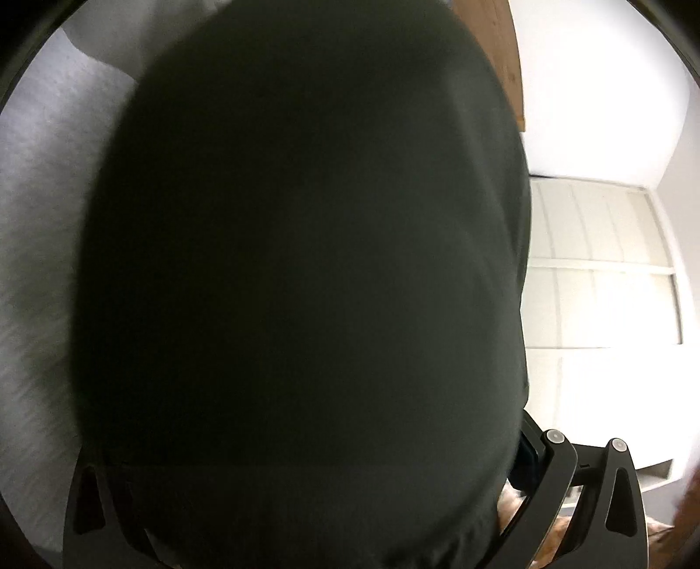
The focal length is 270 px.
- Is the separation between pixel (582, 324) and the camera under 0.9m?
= no
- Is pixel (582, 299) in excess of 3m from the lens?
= no
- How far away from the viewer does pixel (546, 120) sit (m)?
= 1.06
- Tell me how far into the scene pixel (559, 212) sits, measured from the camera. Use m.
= 1.40
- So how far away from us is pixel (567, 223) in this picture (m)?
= 1.35
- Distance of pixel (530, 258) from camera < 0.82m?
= no
